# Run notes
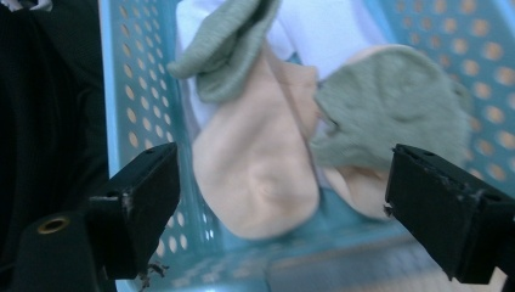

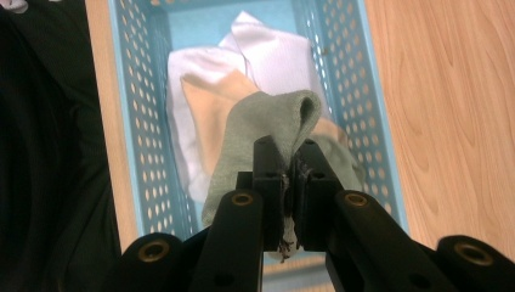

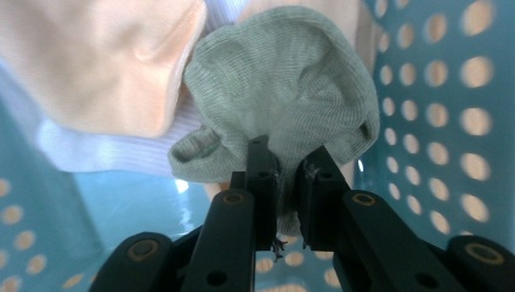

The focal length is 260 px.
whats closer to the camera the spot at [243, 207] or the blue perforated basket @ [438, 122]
The spot at [243, 207].
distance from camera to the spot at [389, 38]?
111 mm.
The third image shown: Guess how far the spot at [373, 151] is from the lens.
144 mm.
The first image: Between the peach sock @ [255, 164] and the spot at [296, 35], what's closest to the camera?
The peach sock @ [255, 164].
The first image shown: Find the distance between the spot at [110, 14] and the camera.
154 mm.
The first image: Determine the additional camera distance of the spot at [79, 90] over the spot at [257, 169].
87 mm.
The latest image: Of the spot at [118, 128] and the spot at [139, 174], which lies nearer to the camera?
The spot at [118, 128].
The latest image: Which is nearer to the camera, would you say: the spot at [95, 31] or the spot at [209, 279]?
The spot at [209, 279].
